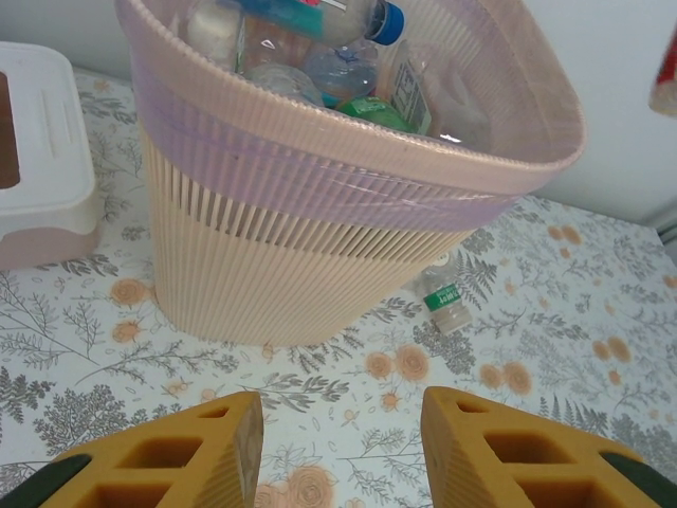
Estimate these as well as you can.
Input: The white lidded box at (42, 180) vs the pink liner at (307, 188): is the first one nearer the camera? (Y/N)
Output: N
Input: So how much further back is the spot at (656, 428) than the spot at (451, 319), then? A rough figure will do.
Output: 8 cm
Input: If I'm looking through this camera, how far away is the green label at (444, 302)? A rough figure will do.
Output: 47 cm
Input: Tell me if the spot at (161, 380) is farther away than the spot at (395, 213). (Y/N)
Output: Y
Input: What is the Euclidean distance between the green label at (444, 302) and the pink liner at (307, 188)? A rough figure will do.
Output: 33 cm
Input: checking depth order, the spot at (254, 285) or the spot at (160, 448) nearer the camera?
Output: the spot at (160, 448)
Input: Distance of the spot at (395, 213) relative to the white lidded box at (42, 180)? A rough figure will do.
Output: 28 cm
